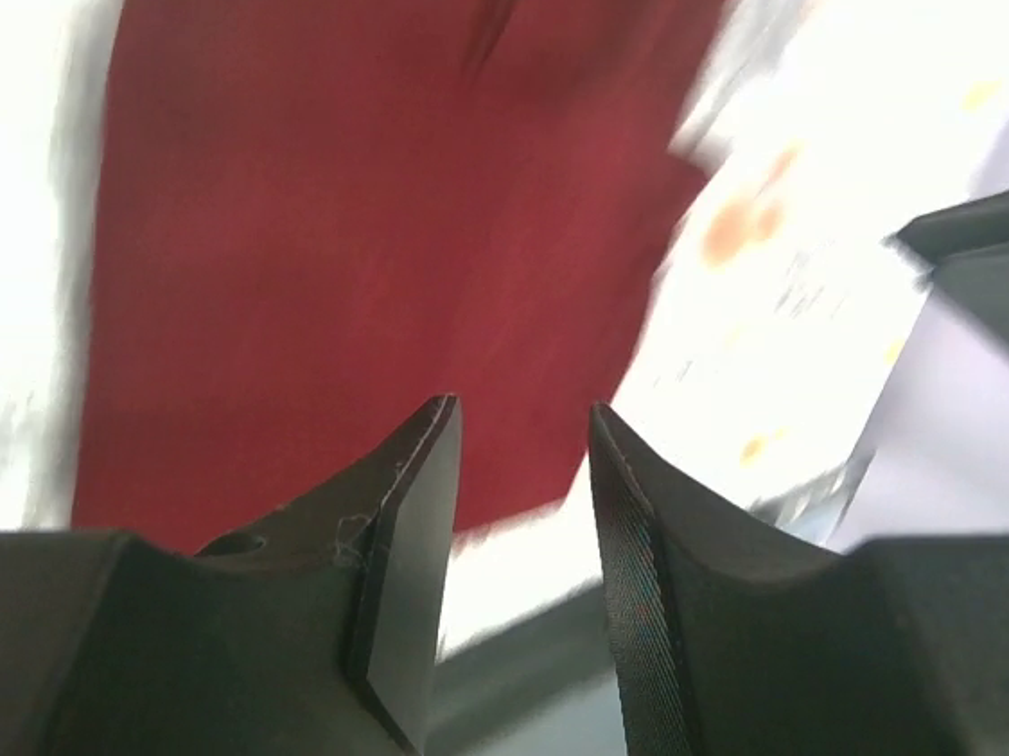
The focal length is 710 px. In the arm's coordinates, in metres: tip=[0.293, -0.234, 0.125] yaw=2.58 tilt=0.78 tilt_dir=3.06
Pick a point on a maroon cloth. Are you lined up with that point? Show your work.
Maroon cloth: pixel (392, 185)
Where the gripper would land if it went straight down: (308, 264)
Offset right in the picture ≈ 0.031 m
Offset up in the picture ≈ 0.017 m
Picture right, in the arm's axes = (cos(yaw), sin(yaw)) = (cos(2.58), sin(2.58)) = (-0.846, 0.533)
Picture up, in the arm's axes = (-sin(yaw), cos(yaw)) = (-0.533, -0.846)
Move = offset right × picture right + offset up × picture up = 0.031 × (-0.846, 0.533) + 0.017 × (-0.533, -0.846) = (-0.035, 0.002) m
Target = tip + move = (0.293, -0.234) + (-0.035, 0.002) = (0.258, -0.232) m
Length of the move = √((-0.035)² + 0.002²) = 0.035 m
Lined up (within 0.02 m)? 0.035 ≥ 0.02, so no
